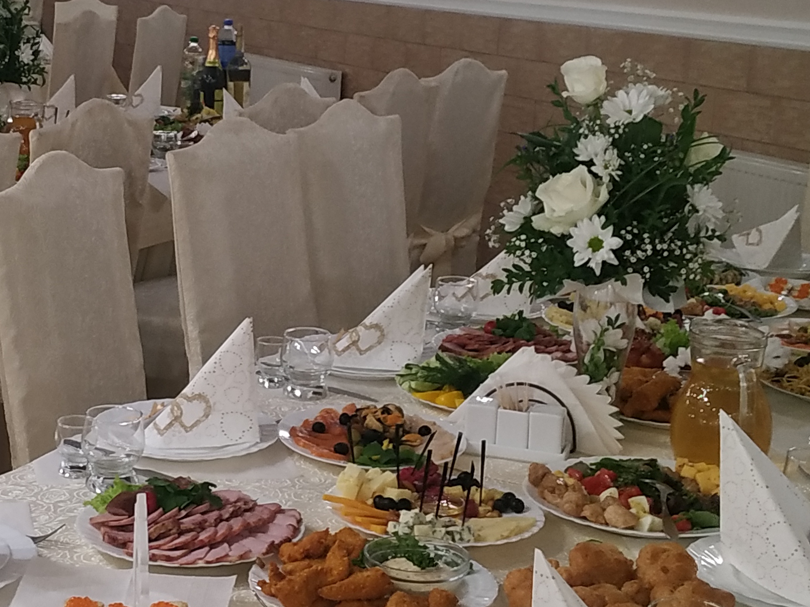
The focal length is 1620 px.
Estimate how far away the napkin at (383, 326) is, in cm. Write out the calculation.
Edge pixels: (331, 365), (430, 280)
Physical size ~ 19.6 cm
Size in the image = sqrt((430 - 331)**2 + (365 - 280)**2) = 130 px
Depth = focal length * physical size / size in the image = 1620 * 19.6 / 130 = 244.2 cm
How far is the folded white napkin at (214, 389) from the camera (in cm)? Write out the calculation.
Edge pixels: (242, 321), (242, 453)
Physical size ~ 16.1 cm
Size in the image = 453 - 321 = 132 px
Depth = focal length * physical size / size in the image = 1620 * 16.1 / 132 = 197.6 cm
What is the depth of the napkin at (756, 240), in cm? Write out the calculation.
Edge pixels: (717, 255), (798, 216)
Physical size ~ 17.9 cm
Size in the image = sqrt((798 - 717)**2 + (255 - 216)**2) = 90 px
Depth = focal length * physical size / size in the image = 1620 * 17.9 / 90 = 322.2 cm
